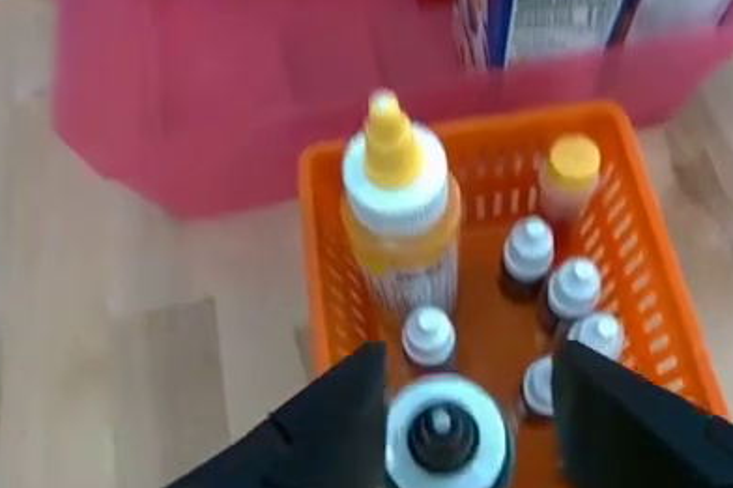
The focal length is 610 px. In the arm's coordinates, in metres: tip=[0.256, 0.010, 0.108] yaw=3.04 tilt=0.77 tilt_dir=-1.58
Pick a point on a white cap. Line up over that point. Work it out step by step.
White cap: at (444, 442)
Where the gripper would land: (484, 426)
Error right in the picture ≈ -0.011 m
Error up in the picture ≈ -0.004 m
Picture right, in the arm's axes = (cos(yaw), sin(yaw)) = (cos(3.04), sin(3.04)) = (-0.995, 0.101)
Picture up, in the arm's axes = (-sin(yaw), cos(yaw)) = (-0.101, -0.995)
Move = error right × picture right + error up × picture up = -0.011 × (-0.995, 0.101) + (-0.004) × (-0.101, -0.995) = (0.011, 0.003) m
Target = tip + move = (0.256, 0.010) + (0.011, 0.003) = (0.267, 0.013) m
Distance to move = √(0.011² + 0.003²) = 0.011 m
Lined up before moving (within 0.02 m)? 0.011 < 0.02, so yes
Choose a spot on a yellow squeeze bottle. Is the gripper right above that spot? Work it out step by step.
Yellow squeeze bottle: at (401, 199)
Where the gripper would land: (484, 426)
Error right in the picture ≈ -0.018 m
Error up in the picture ≈ 0.049 m
Picture right, in the arm's axes = (cos(yaw), sin(yaw)) = (cos(3.04), sin(3.04)) = (-0.995, 0.101)
Picture up, in the arm's axes = (-sin(yaw), cos(yaw)) = (-0.101, -0.995)
Move = error right × picture right + error up × picture up = -0.018 × (-0.995, 0.101) + 0.049 × (-0.101, -0.995) = (0.013, -0.051) m
Target = tip + move = (0.256, 0.010) + (0.013, -0.051) = (0.269, -0.041) m
Distance to move = √(0.013² + (-0.051)²) = 0.053 m
Lined up (within 0.02 m)? 0.053 ≥ 0.02, so no
